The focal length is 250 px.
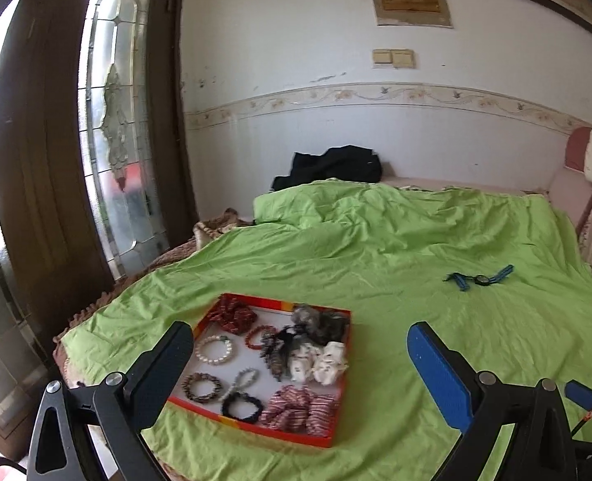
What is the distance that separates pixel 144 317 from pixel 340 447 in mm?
455

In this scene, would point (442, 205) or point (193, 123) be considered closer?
point (442, 205)

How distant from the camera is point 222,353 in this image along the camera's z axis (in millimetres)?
385

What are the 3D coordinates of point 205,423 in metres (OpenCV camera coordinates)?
(-0.123, 0.243, 0.259)

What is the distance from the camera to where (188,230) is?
131.5 centimetres

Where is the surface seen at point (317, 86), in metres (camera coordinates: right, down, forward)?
(0.088, -0.657, 0.942)

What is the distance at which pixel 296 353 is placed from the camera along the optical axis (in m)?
0.357

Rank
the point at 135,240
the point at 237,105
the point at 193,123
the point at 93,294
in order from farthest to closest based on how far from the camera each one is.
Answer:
the point at 193,123 → the point at 237,105 → the point at 135,240 → the point at 93,294

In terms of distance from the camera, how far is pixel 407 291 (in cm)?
52.9

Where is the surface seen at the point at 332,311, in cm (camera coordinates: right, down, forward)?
(6.5, 12.5, 43.2)

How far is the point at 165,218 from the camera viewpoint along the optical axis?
1.157 metres

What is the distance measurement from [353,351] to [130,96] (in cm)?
127.9

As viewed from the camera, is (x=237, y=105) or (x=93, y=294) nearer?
(x=93, y=294)

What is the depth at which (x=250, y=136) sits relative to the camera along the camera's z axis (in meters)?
1.142

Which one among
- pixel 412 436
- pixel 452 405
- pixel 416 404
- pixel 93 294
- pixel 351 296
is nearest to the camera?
pixel 452 405

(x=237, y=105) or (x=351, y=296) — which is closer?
(x=351, y=296)

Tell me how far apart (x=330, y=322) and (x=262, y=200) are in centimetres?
61.8

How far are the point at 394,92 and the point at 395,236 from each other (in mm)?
602

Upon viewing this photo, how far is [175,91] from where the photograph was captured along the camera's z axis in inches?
41.61

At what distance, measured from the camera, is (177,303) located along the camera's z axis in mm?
504

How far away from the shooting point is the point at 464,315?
1.392ft

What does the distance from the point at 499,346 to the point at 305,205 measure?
26.81 inches

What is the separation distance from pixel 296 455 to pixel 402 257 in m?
0.565
